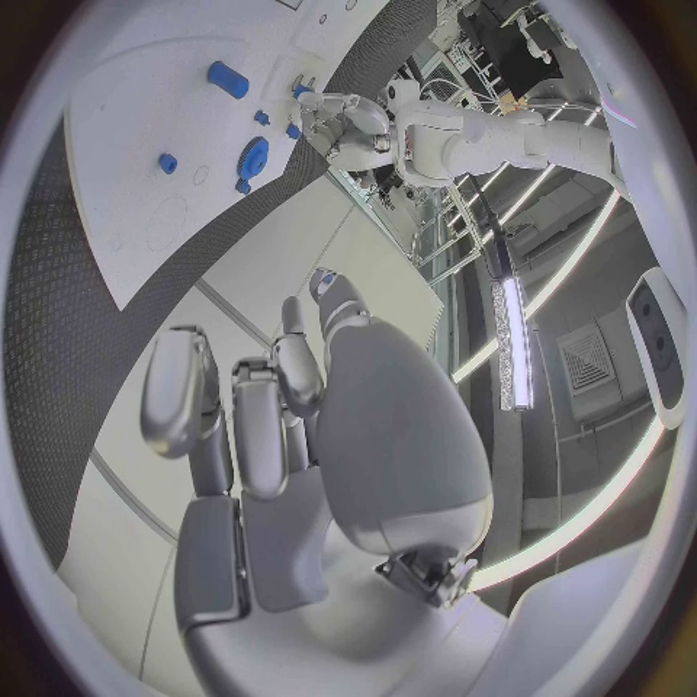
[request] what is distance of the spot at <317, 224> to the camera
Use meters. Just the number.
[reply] 1.28
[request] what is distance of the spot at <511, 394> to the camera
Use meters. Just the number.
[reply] 0.45
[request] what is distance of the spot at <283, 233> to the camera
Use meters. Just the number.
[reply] 1.24
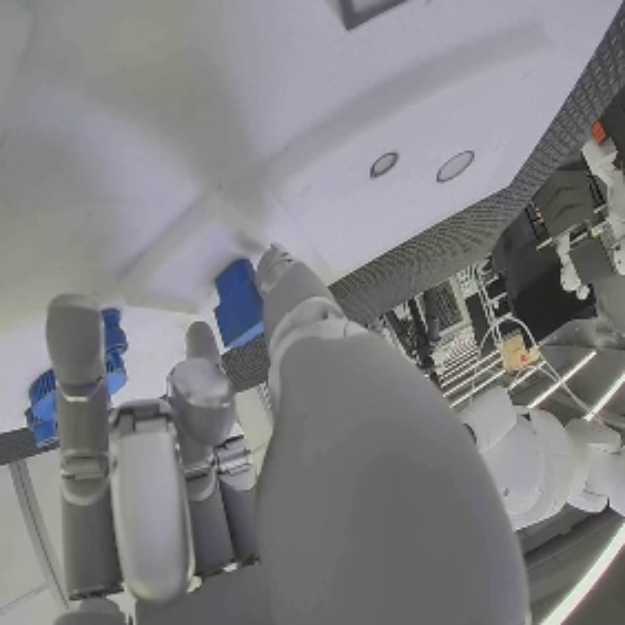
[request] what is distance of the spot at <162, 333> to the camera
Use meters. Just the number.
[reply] 0.17
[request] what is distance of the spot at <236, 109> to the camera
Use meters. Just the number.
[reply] 0.07
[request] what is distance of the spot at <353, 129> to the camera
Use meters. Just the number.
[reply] 0.09
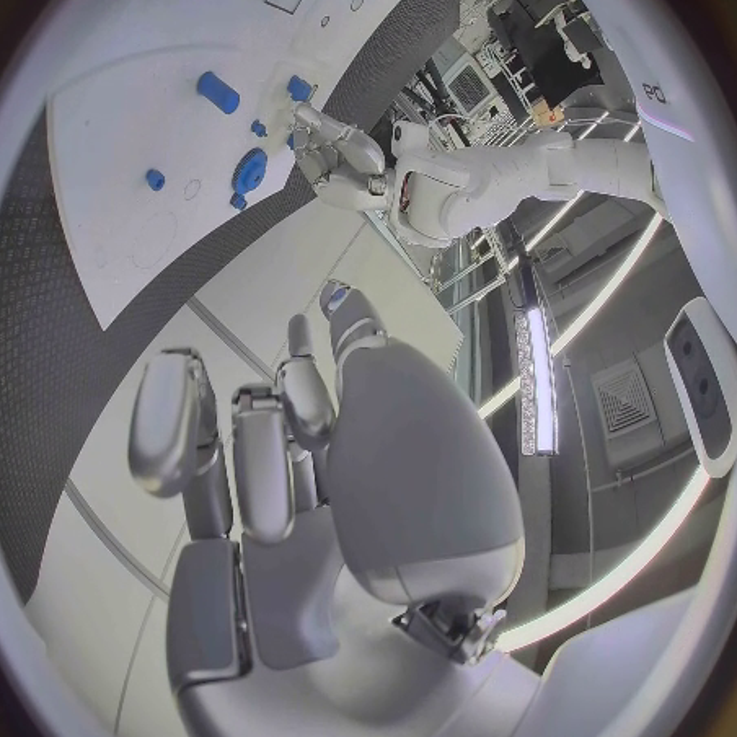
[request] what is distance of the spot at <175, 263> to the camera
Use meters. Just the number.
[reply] 0.23
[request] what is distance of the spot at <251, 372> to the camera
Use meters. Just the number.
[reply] 1.22
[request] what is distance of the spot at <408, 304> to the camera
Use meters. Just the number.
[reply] 1.32
